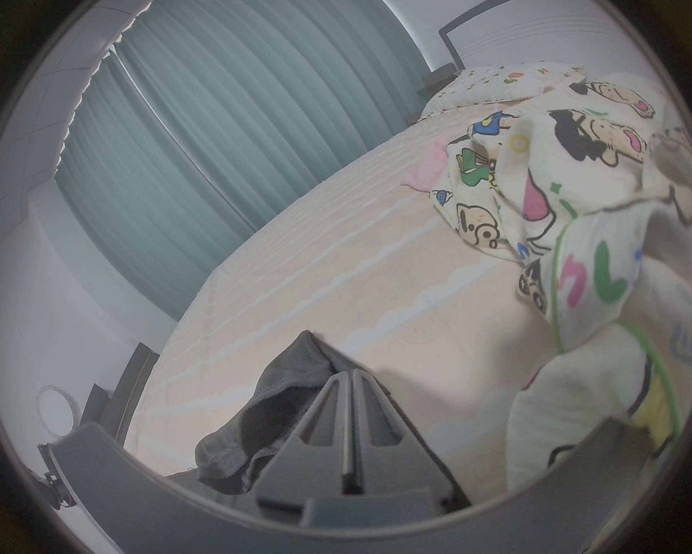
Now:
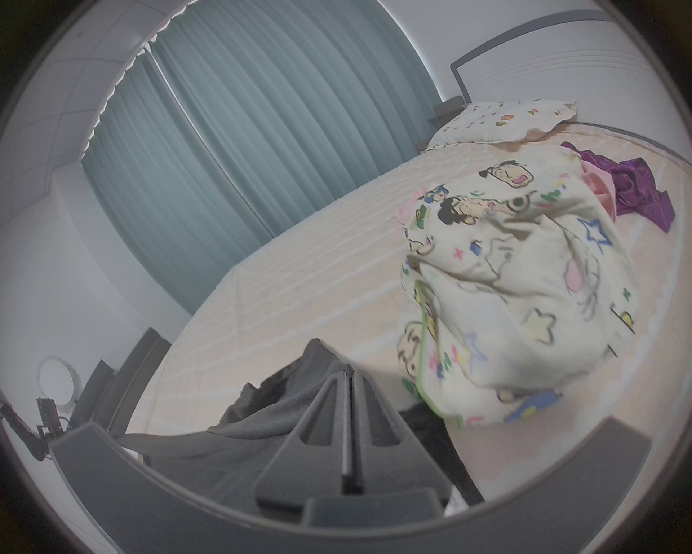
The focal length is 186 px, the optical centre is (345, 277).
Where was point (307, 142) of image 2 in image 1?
[285, 124]
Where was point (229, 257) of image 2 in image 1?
[212, 259]
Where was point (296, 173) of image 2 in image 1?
[275, 159]
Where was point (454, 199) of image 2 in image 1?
[573, 112]
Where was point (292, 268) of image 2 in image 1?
[266, 269]
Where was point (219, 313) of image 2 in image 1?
[190, 331]
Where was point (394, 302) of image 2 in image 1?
[452, 337]
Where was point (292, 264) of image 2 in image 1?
[267, 263]
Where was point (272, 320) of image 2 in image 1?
[235, 354]
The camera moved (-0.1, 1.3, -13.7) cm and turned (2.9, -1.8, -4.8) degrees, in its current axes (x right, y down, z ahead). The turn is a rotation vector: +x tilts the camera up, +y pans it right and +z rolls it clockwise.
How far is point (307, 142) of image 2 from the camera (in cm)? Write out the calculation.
Match in image 1: (285, 124)
Lens distortion: too large to triangulate
Estimated depth ≈ 115.3 cm
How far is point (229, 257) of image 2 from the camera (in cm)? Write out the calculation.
Match in image 1: (212, 259)
Lens distortion: too large to triangulate
Estimated depth ≈ 161.7 cm
